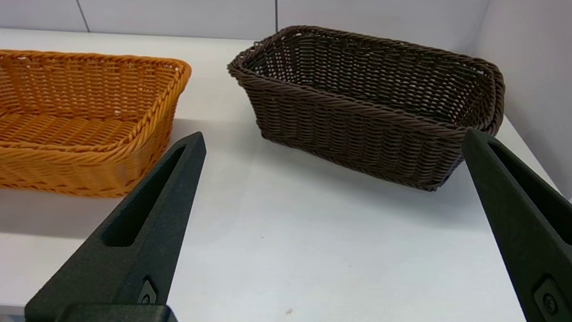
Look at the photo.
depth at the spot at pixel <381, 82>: 52cm
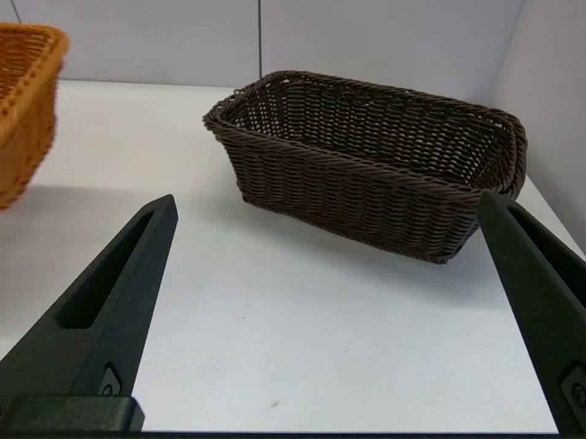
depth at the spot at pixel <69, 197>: 45cm
